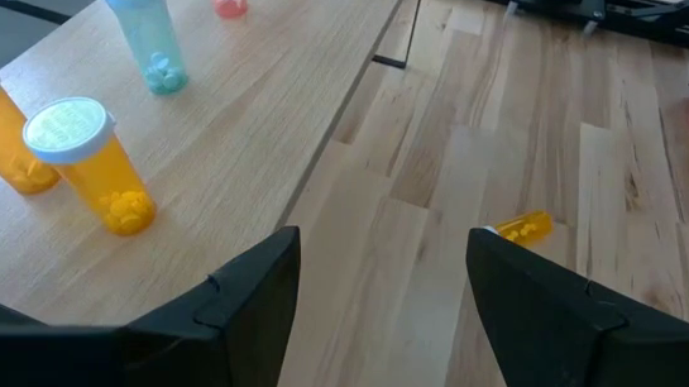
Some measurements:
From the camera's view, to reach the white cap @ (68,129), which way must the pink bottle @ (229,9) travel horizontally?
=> left
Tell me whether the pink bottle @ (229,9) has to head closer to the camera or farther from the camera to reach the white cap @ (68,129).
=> closer
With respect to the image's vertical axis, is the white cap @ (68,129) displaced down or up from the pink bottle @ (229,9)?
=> down
